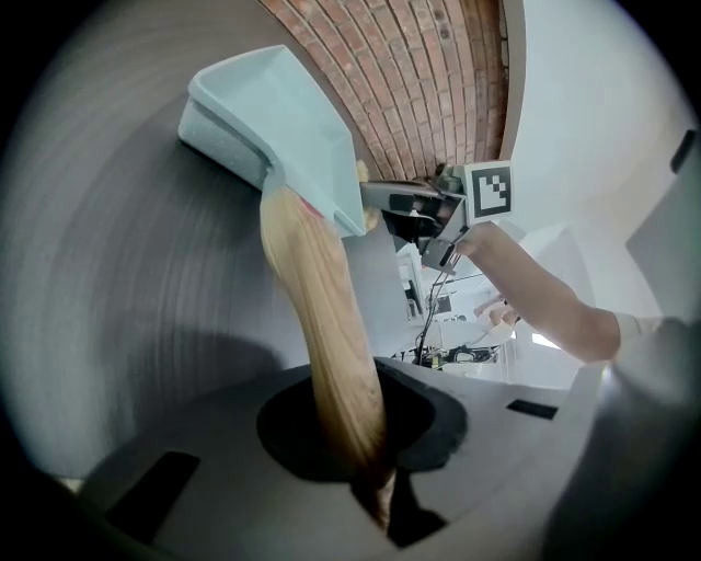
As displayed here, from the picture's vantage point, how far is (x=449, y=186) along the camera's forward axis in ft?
0.506

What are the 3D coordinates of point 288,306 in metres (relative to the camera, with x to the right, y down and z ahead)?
(-0.042, 0.018, 0.102)

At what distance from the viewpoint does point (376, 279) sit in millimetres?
286

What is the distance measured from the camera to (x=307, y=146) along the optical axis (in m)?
0.156

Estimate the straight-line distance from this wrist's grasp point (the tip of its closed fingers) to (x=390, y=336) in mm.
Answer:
205

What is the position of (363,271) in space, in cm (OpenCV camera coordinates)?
(1.3, -1.0, 23.6)

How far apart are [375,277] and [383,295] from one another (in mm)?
47

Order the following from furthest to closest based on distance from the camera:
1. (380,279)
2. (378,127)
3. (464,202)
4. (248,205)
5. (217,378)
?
(378,127), (380,279), (464,202), (248,205), (217,378)

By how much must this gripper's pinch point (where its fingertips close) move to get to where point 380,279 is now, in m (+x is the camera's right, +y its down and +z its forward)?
(0.042, -0.050, 0.200)

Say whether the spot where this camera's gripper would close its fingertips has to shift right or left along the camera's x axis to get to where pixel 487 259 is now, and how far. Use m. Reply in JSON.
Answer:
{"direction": "right", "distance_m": 0.181}

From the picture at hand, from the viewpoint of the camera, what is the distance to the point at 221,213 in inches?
2.63

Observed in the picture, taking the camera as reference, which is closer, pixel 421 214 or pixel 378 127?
pixel 421 214

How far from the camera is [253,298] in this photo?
7.8cm

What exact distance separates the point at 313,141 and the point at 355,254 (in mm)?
157

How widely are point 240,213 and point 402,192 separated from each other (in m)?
0.158

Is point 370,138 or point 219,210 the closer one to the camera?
point 219,210

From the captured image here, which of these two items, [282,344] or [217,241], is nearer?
[217,241]

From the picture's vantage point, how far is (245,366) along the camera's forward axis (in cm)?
6.5

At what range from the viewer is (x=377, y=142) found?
619 millimetres

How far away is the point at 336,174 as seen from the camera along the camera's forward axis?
18.4 cm

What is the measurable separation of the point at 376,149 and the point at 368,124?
13.2 cm

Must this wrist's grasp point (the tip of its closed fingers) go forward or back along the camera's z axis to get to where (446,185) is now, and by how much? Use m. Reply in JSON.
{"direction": "forward", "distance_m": 0.049}

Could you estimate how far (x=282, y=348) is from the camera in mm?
87

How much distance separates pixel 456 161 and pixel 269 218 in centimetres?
107.4

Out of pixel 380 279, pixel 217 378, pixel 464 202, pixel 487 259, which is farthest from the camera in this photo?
pixel 380 279

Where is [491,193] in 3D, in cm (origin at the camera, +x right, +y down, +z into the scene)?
(14.2, -8.8, 13.1)

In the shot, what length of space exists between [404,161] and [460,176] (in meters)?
0.769
